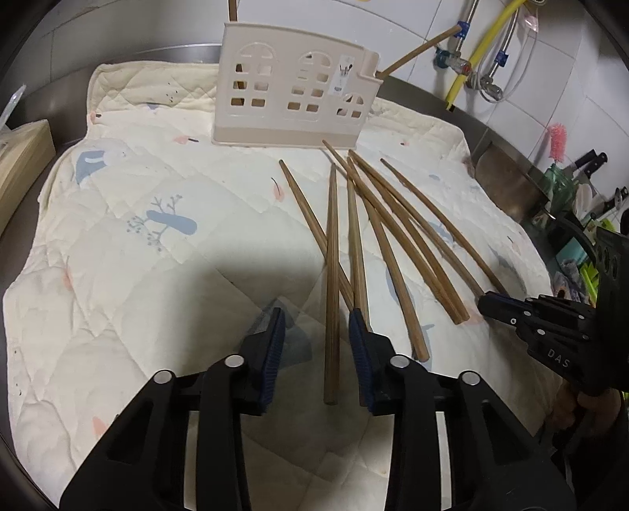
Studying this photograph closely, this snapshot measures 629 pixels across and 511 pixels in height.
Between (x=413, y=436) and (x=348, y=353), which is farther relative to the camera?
(x=348, y=353)

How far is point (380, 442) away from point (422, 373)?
0.227 feet

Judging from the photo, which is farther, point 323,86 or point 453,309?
point 323,86

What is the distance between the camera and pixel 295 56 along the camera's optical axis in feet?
0.59

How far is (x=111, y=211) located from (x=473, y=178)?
58.2 centimetres

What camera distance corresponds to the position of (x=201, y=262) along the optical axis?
0.14 metres

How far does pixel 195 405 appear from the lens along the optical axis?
0.203 feet

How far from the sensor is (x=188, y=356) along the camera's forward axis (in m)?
0.10

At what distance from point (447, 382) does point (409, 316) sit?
0.09 meters

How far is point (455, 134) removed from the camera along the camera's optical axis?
17.67 inches

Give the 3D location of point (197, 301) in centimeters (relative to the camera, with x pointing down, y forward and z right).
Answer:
(2.7, 12.6, -6.9)

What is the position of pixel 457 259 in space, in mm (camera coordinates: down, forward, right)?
(5, 209, 137)

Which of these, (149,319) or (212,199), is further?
(212,199)

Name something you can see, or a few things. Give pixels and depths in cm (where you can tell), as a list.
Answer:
- tissue box [19,165]
- brush [558,142]
- quilted cloth [137,256]: 13.0 cm
- beige utensil holder [293,106]: 22.9 cm

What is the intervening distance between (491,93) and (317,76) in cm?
43.4

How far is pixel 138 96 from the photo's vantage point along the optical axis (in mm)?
207

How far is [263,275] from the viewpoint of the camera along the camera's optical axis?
15.1cm

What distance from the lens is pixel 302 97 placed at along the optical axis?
0.22 metres
